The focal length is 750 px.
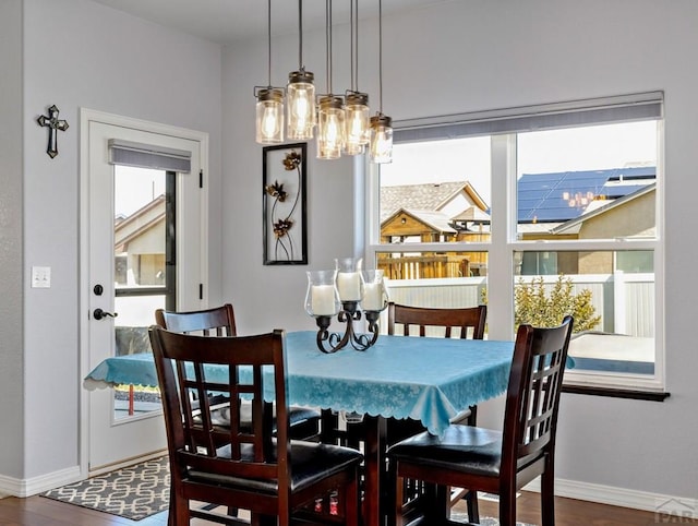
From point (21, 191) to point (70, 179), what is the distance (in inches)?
11.7

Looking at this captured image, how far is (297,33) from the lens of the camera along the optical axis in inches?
186

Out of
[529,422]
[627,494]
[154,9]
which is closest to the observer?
[529,422]

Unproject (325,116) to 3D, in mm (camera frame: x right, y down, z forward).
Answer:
(-89, -558, 2838)

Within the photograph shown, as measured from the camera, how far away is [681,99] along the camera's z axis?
3510 millimetres

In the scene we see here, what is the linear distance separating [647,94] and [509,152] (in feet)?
2.49

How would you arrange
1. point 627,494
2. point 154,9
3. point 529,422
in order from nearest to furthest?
1. point 529,422
2. point 627,494
3. point 154,9

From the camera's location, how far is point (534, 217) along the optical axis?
3.99 meters

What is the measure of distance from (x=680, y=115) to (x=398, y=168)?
158 centimetres

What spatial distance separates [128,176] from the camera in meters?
4.42

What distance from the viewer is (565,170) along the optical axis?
12.8 feet

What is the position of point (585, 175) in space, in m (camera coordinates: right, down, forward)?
(1.22, -0.45, 3.86)

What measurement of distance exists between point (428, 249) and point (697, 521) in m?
1.92

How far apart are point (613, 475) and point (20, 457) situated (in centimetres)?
299

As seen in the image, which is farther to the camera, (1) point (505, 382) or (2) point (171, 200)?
(2) point (171, 200)

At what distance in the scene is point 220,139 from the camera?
16.5 feet

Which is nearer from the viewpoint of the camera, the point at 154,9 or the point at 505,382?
the point at 505,382

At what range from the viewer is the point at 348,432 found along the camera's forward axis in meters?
2.93

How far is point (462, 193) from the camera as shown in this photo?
4.22 meters

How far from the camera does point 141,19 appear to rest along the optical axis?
447 cm

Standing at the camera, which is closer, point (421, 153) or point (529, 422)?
point (529, 422)

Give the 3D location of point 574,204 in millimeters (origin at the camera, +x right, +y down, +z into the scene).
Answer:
(1170, -303, 3875)

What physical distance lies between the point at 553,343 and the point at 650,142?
1735mm
